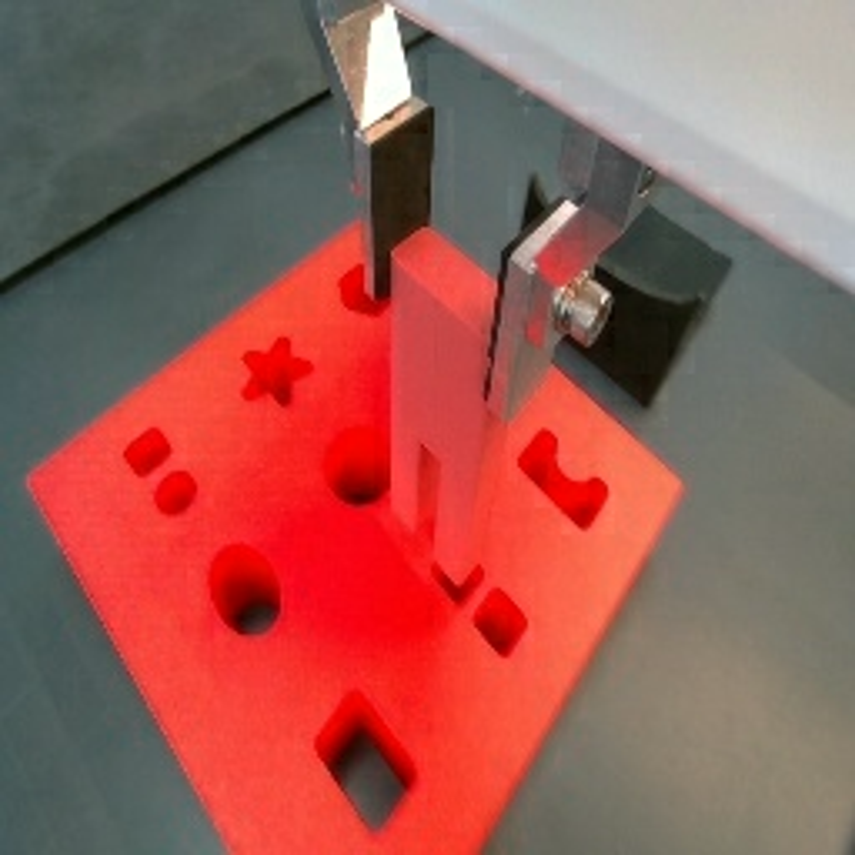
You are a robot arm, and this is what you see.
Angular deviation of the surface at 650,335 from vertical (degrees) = 1
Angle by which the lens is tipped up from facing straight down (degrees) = 37
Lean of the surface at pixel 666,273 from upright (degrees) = 43
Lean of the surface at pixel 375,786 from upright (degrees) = 87
